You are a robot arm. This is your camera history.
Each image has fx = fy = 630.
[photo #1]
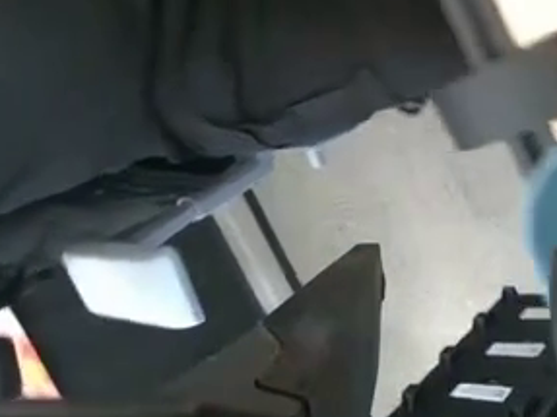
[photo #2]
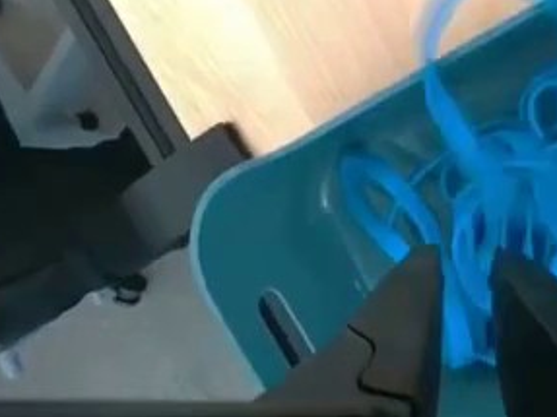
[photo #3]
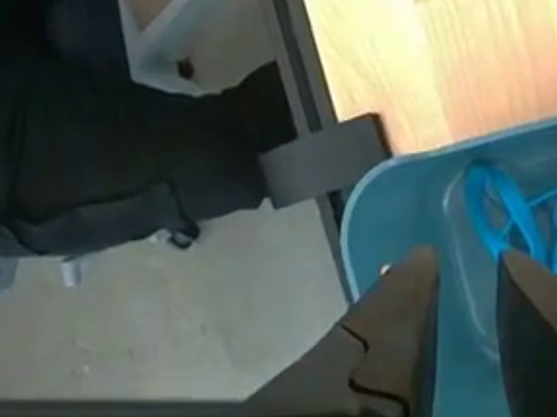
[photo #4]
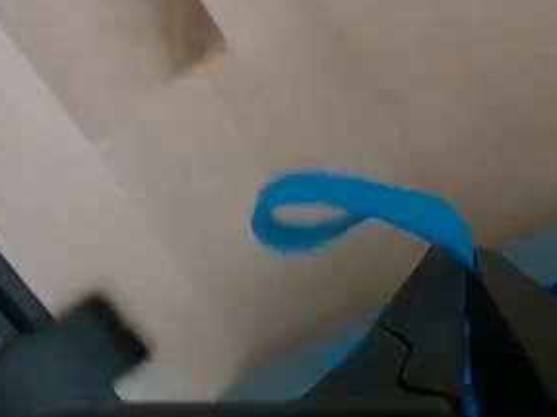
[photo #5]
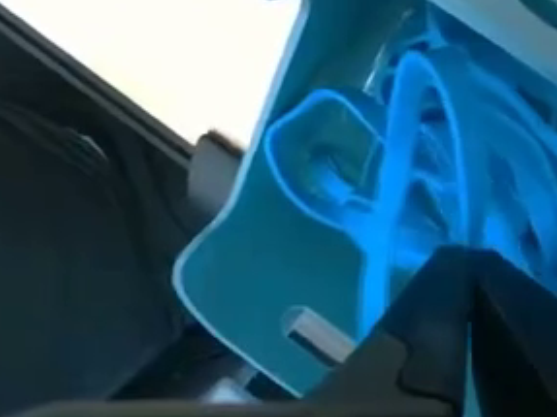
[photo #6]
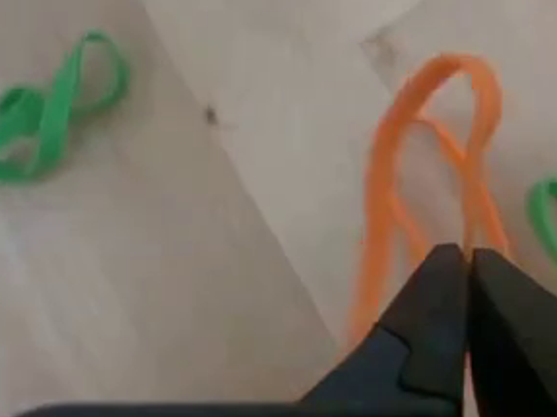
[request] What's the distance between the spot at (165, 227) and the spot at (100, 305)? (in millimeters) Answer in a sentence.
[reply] It comes to 29 mm.
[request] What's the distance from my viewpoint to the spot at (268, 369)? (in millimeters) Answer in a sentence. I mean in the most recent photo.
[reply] It's 175 mm away.
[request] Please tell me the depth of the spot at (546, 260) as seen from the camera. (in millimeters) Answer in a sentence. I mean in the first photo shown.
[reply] The camera is 142 mm from the spot at (546, 260).
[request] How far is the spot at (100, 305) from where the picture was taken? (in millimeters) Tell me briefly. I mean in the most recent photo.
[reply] Maybe 192 mm.
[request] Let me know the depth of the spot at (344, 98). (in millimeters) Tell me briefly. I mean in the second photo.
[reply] About 205 mm from the camera.
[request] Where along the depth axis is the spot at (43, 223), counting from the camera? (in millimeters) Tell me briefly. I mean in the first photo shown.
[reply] About 886 mm from the camera.
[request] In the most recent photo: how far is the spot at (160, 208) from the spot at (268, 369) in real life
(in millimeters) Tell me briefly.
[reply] About 53 mm, straight-line.
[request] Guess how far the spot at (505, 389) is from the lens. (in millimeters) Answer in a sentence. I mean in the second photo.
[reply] It's about 91 mm away.
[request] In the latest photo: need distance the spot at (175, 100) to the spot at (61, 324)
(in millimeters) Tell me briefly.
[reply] Approximately 71 mm.
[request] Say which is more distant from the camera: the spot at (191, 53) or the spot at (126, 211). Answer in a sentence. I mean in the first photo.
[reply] I'd go with the spot at (126, 211).
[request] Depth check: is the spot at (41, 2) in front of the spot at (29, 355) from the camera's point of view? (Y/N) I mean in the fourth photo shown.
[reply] Y
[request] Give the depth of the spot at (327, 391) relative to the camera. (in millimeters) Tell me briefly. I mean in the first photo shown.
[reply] Looks like 66 mm.
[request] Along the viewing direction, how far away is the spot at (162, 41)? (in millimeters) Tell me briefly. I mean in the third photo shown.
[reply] Looks like 1172 mm.
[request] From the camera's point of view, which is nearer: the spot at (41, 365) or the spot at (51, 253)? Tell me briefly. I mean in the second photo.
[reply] The spot at (51, 253), I think.
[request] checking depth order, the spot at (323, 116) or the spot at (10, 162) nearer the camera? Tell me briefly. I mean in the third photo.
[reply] Looks like the spot at (323, 116).
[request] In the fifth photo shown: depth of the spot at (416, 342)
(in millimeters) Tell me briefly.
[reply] 69 mm.
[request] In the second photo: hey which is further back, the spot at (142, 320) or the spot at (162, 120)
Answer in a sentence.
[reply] That's the spot at (142, 320).
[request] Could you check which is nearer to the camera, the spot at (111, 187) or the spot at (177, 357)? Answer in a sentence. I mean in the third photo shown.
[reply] The spot at (111, 187) is closer to the camera.
